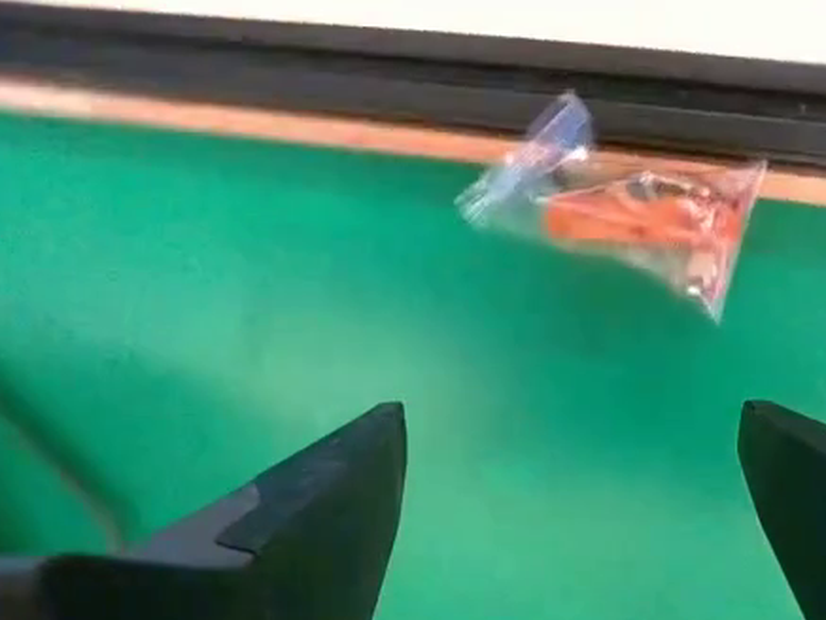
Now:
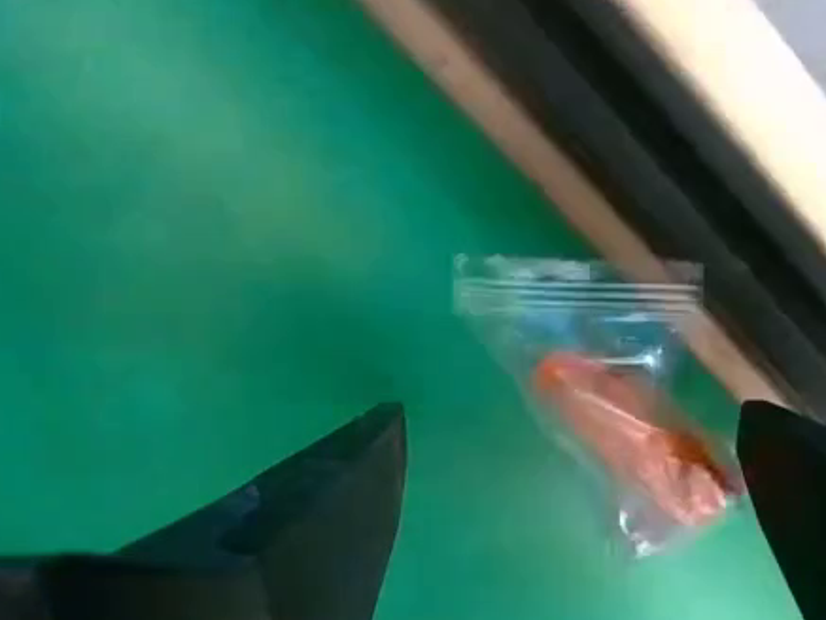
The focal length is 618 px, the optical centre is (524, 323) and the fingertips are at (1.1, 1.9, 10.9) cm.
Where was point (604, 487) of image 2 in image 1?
[661, 272]
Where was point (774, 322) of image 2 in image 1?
[635, 115]
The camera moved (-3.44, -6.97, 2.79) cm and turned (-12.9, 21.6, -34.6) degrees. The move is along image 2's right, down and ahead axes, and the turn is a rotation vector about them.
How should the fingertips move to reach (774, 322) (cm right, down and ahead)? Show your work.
In image 1: (635, 115)
Lens distortion: small
Without the rotation = (635, 115) rotated by (12.9, -21.6, 34.6) degrees = (561, 3)
Shift in y = 3 − 322 = -319 px
Pixels from centre = 3 − 323 = -320 px
Depth = (focal length × move down − pixels from centre × move ahead) ÷ shift = (618 × (-6.97) − (-320) × 2.79) ÷ (-319) = (-4307.46 − (-892.8)) ÷ (-319) = -3414.66 ÷ (-319) = 10.7 cm
Right of the camera = (x − centre x) × depth ÷ focal length = (774 − 524) × 10.7 ÷ 618 = 4.3 cm
Down from the camera = (y − centre y) × depth ÷ focal length = (322 − 323) × 10.7 ÷ 618 = 0.0 cm
From the fingertips = (right, down, depth) − fingertips = (4.3, 0.0, 10.7) − (1.1, 1.9, 10.9) = (3.2, -1.9, -0.2) cm
Is that point where the fingertips would close? no
